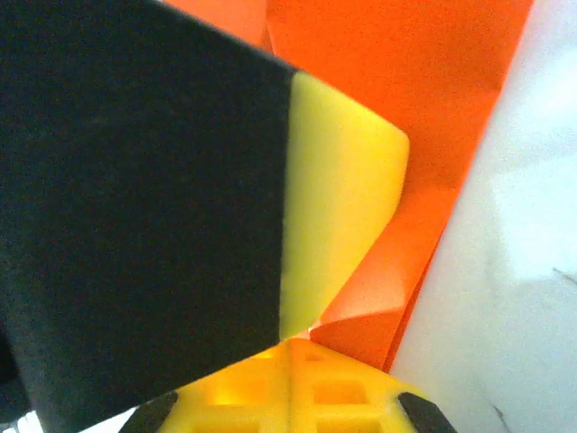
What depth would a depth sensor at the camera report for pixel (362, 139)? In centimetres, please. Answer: 4.4 centimeters.
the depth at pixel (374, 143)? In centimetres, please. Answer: 4.8 centimeters.
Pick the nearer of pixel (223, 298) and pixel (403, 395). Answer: Pixel (223, 298).
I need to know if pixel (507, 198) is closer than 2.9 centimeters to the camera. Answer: No.
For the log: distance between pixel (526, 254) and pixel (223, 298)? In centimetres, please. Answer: 5.2 centimeters.
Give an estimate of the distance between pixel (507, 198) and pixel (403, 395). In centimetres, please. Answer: 3.9 centimeters.
